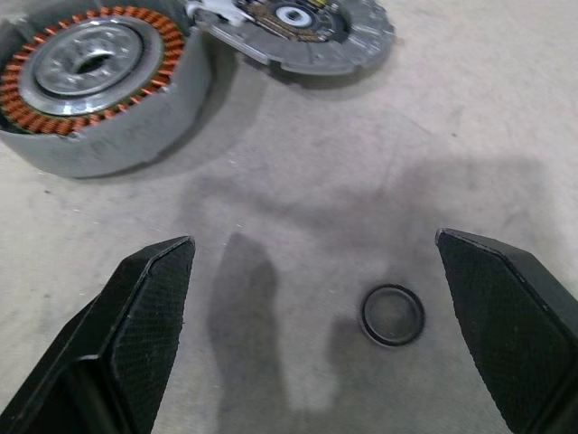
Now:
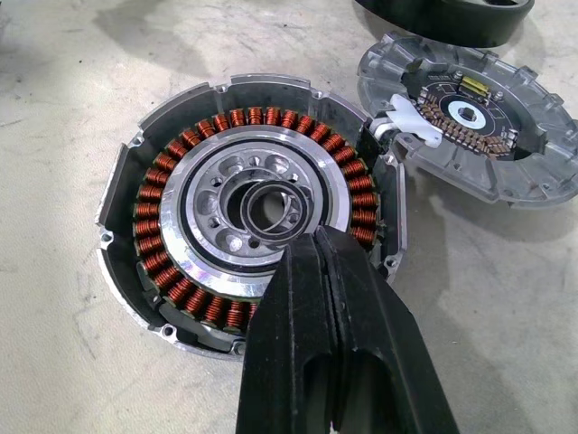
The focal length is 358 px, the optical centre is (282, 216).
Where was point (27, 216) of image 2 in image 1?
out of view
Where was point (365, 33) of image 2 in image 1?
out of view
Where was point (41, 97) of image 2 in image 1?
out of view
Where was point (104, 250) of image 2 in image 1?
out of view
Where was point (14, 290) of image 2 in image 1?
out of view
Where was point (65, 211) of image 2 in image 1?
out of view
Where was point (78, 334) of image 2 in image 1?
out of view
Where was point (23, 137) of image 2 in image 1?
out of view
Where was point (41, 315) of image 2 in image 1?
out of view
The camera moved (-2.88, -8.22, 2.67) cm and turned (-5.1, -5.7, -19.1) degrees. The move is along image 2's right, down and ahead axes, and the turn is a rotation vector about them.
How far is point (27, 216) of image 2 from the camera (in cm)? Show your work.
Same point in image 1: out of view, so can't triangulate
Depth ≈ 13.5 cm
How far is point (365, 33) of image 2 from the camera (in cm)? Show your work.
Same point in image 1: out of view, so can't triangulate
Depth ≈ 17.4 cm
